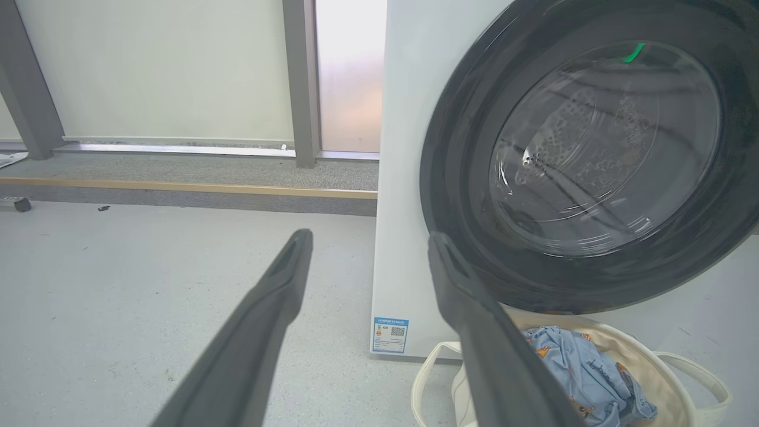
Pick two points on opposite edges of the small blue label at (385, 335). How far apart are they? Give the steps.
True size ~ 6.4 cm
Endpoints: (373, 334), (406, 337)
Apparent size = sqrt((406 - 373)**2 + (337 - 334)**2) = 33 px
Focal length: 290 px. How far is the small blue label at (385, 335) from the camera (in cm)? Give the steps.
Distance from the camera = focal length * true size / apparent size = 290 * 6.4 / 33 = 56.2 cm
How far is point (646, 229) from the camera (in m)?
0.412
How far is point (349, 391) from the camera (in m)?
0.543
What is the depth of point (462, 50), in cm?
31.0
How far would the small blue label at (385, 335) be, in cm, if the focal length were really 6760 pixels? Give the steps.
Distance from the camera = focal length * true size / apparent size = 6760 * 6.4 / 33 = 1311.0 cm
